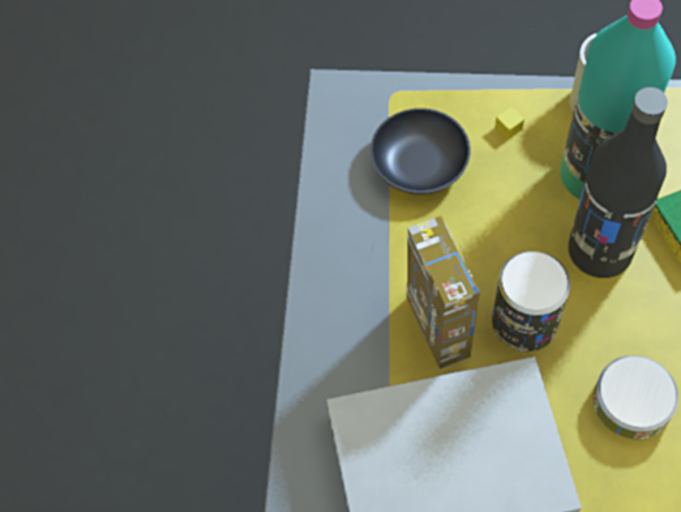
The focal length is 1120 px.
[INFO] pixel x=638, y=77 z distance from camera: 44.2 inches
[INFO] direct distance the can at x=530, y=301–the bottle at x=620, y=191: 5.7 inches
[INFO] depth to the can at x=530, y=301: 45.9 inches
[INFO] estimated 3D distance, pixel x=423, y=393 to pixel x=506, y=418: 3.5 inches
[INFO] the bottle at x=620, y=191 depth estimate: 44.4 inches
